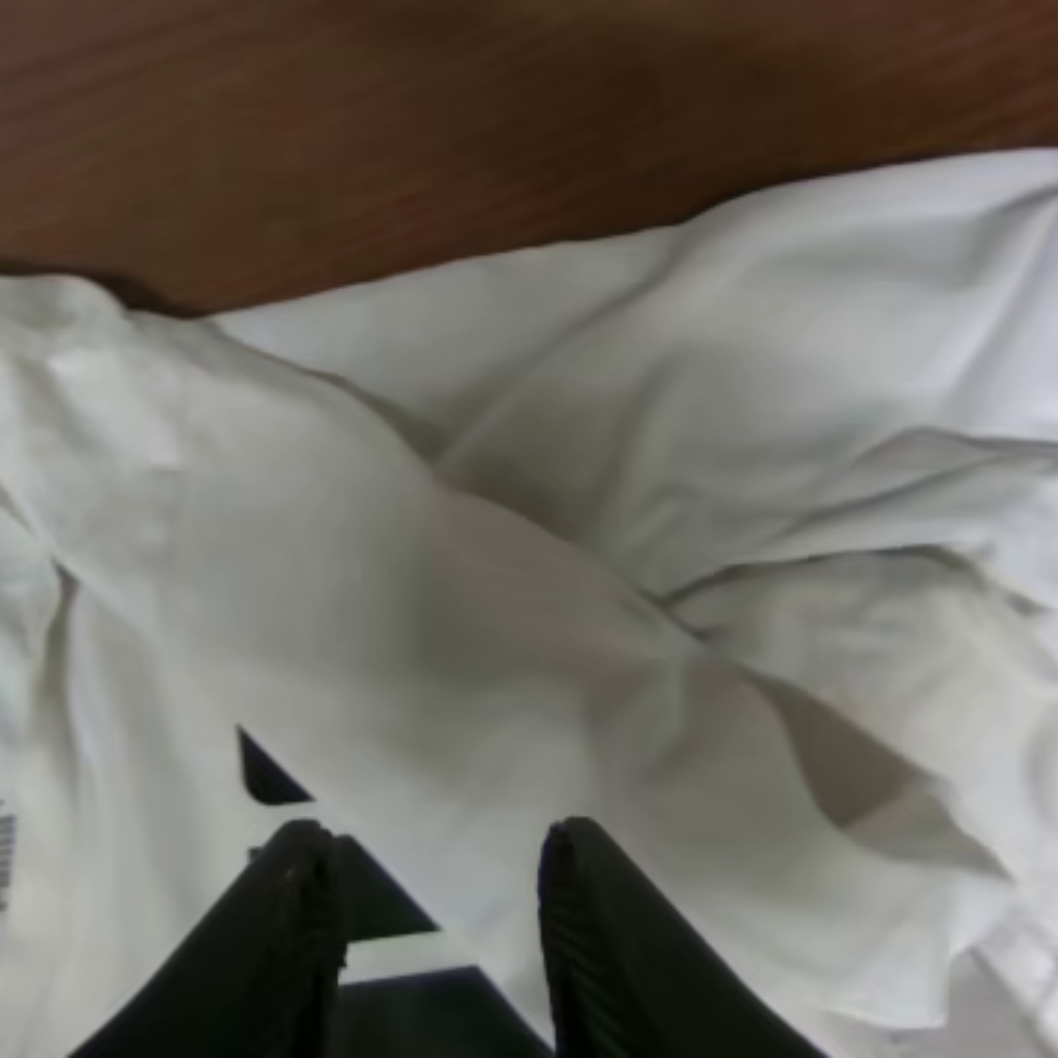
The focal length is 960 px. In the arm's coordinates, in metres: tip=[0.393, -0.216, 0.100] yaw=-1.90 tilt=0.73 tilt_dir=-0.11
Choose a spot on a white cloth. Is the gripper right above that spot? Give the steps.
White cloth: at (906, 630)
Where the gripper would land: (529, 823)
Gap right in the image ≈ 0.075 m
Gap up in the image ≈ 0.038 m
Image right, in the arm's axes = (cos(yaw), sin(yaw)) = (cos(-1.90), sin(-1.90)) = (-0.323, -0.946)
Image up, in the arm's axes = (-sin(yaw), cos(yaw)) = (0.946, -0.323)
Move = gap right × image right + gap up × image up = 0.075 × (-0.323, -0.946) + 0.038 × (0.946, -0.323) = (0.012, -0.083) m
Target = tip + move = (0.393, -0.216) + (0.012, -0.083) = (0.405, -0.299) m
Length of the move = √(0.012² + (-0.083)²) = 0.084 m
Lined up (within 0.02 m)? 0.084 ≥ 0.02, so no
